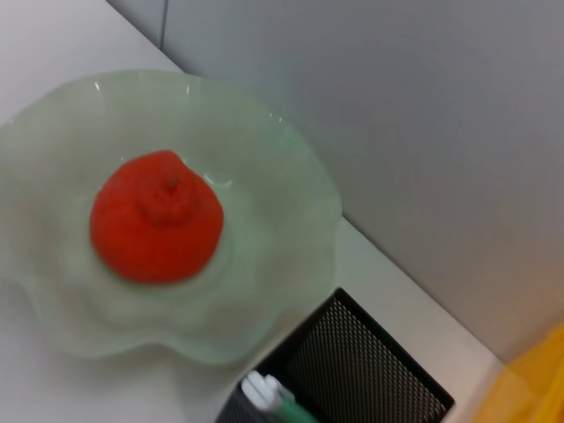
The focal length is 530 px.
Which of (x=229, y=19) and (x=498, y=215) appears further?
(x=229, y=19)

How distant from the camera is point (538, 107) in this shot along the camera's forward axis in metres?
0.28

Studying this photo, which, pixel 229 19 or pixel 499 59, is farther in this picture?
pixel 229 19

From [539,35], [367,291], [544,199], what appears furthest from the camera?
[367,291]

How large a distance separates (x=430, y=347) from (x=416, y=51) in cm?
20.2

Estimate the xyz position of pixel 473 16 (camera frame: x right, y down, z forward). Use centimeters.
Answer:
(9.8, -10.4, 28.4)

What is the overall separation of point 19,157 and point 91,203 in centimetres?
5.2

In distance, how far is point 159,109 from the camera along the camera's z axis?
0.38m

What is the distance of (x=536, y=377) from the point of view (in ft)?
0.98

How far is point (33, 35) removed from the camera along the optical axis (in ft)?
1.46

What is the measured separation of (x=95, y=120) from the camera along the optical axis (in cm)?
36.5

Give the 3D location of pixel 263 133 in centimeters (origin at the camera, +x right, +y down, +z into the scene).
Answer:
(-1.8, -5.8, 38.9)

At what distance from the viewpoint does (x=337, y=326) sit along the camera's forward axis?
0.874 feet

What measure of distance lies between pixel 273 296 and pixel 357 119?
135 mm

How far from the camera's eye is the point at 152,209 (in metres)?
0.30

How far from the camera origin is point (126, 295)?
0.33 meters

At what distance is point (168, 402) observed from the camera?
306mm

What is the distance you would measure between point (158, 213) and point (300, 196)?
109mm

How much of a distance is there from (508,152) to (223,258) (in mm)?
192

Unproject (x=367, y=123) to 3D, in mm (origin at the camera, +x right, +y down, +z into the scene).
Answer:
(55, -61, 366)

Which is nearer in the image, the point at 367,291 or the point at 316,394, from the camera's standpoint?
the point at 316,394

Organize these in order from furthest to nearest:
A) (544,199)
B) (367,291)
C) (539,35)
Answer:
(367,291), (544,199), (539,35)

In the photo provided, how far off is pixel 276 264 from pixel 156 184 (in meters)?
0.10
